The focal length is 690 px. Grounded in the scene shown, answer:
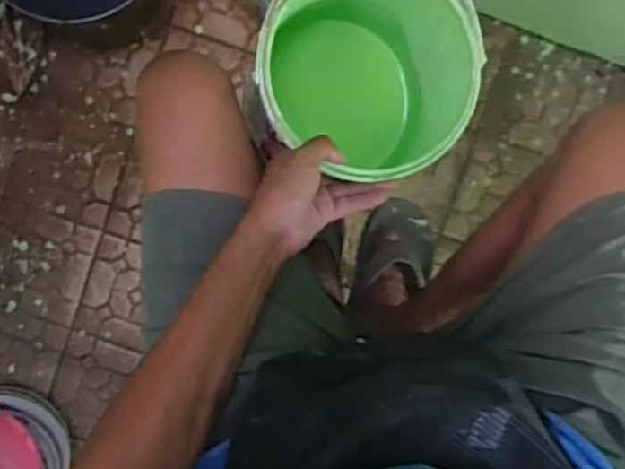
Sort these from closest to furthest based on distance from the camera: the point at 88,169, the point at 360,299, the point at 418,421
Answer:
1. the point at 418,421
2. the point at 360,299
3. the point at 88,169

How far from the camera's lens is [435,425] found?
1.381 feet

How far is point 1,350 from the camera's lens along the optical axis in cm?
129.8

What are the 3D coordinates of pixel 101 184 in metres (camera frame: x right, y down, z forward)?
(-0.404, -0.096, 1.287)

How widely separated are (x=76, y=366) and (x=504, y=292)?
3.209ft

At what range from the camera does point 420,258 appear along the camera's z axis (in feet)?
3.205

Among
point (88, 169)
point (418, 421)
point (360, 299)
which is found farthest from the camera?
point (88, 169)

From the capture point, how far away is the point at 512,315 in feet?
1.884

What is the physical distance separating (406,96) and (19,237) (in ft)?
2.911

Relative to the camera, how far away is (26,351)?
130.5 centimetres

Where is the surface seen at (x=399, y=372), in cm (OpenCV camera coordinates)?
(5.3, 8.6, 43.6)

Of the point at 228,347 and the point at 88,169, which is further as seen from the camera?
the point at 88,169

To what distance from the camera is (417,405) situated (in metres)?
0.418

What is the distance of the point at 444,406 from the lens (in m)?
0.422

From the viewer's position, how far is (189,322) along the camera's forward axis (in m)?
0.475

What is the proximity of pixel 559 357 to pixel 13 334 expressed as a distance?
3.537ft

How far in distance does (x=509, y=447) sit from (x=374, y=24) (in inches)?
16.67

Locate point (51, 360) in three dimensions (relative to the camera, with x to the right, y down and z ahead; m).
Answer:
(-0.514, 0.250, 1.315)

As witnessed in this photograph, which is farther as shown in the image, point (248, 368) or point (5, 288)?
point (5, 288)

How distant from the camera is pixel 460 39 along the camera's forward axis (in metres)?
0.605

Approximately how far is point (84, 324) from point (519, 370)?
0.980 metres

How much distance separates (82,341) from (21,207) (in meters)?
0.286

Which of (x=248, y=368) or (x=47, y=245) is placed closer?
(x=248, y=368)
